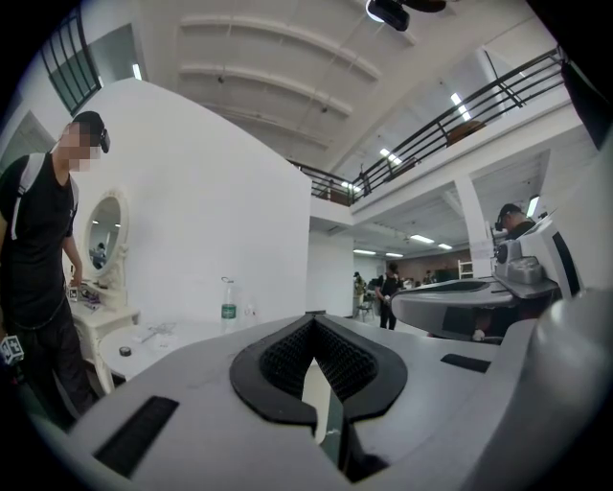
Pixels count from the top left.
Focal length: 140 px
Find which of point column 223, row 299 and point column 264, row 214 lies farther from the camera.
Point column 264, row 214.
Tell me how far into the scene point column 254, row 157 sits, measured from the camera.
Roughly 104.0cm.
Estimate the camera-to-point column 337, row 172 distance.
Roughly 513.5cm.
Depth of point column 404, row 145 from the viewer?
Roughly 218.8cm.
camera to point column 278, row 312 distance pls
Roughly 93.7cm.
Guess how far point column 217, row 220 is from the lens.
Roughly 83.8cm.
